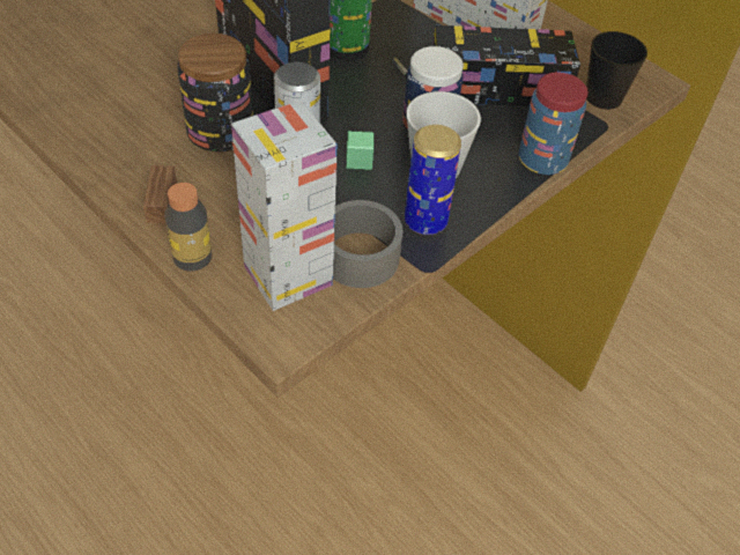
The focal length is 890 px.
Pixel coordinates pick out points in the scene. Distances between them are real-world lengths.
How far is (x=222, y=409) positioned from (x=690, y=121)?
3.695ft

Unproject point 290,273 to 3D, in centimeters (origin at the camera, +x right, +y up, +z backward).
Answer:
(-8.4, 0.4, -94.5)

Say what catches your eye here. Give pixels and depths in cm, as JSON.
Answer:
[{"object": "cup", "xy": [609, 75], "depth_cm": 117.6}, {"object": "bottle", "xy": [187, 228], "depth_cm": 95.2}, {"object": "box", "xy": [286, 201], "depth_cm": 85.8}]

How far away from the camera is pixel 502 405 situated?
1.980m

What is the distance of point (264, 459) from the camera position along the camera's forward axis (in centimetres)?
186.6

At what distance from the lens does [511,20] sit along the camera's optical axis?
1249mm

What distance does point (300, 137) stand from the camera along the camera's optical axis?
841 mm

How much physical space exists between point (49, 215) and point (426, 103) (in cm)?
146.4

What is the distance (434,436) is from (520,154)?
932 millimetres

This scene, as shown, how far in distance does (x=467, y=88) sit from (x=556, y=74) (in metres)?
0.153

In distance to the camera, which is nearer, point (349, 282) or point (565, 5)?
point (349, 282)

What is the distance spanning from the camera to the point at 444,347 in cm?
207.2

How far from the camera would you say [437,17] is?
133.7 centimetres

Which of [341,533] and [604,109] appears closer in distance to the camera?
[604,109]

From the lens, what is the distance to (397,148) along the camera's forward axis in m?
1.154

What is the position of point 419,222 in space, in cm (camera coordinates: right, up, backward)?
(5.8, 6.5, -104.3)

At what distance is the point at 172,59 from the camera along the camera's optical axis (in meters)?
1.245

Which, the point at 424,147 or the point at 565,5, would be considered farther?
the point at 565,5
